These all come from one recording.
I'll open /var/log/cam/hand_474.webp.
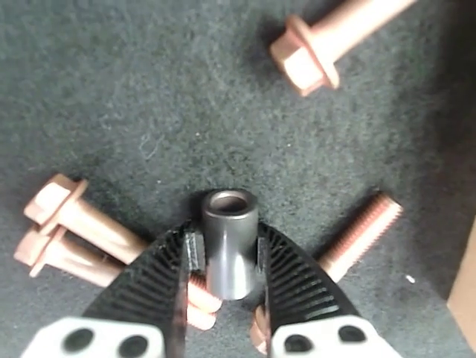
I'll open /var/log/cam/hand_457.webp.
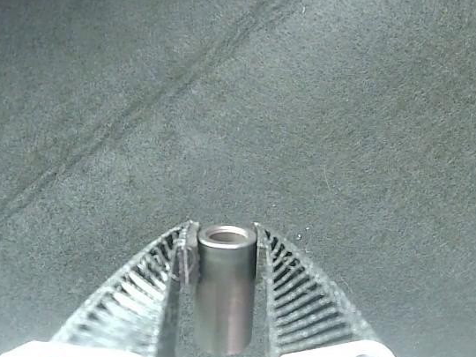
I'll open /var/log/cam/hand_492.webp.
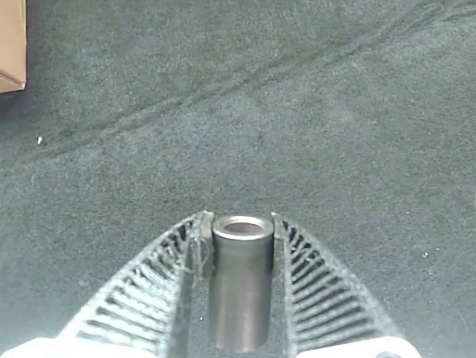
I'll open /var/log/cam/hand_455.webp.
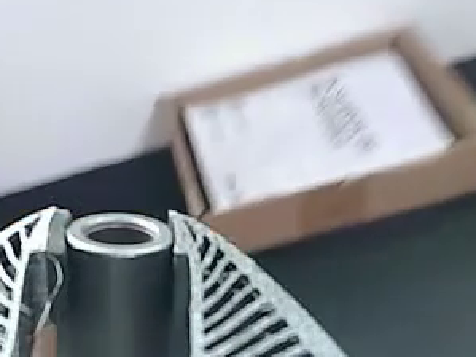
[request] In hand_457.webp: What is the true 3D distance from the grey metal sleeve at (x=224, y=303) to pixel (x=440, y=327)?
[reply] 11.1 cm
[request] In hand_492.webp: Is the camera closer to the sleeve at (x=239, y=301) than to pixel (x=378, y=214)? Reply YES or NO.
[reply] YES
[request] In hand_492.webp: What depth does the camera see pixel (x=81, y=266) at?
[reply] 22.4 cm
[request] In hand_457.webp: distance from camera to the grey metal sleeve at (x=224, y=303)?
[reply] 12.9 cm
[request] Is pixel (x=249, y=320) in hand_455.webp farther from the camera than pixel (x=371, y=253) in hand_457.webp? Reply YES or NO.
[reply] NO
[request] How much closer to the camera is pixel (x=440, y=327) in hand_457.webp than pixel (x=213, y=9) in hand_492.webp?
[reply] 4.9 cm
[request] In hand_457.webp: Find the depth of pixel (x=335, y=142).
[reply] 20.2 cm
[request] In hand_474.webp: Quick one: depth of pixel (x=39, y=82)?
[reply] 10.3 cm
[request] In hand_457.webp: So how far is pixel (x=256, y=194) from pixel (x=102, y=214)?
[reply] 8.6 cm
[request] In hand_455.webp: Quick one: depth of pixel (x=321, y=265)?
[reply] 46.0 cm
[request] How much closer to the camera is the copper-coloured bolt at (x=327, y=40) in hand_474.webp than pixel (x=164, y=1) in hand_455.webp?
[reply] 35.3 cm
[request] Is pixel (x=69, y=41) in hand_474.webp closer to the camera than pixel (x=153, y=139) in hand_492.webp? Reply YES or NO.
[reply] YES
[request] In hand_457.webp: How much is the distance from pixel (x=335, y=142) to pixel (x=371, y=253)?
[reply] 5.6 cm
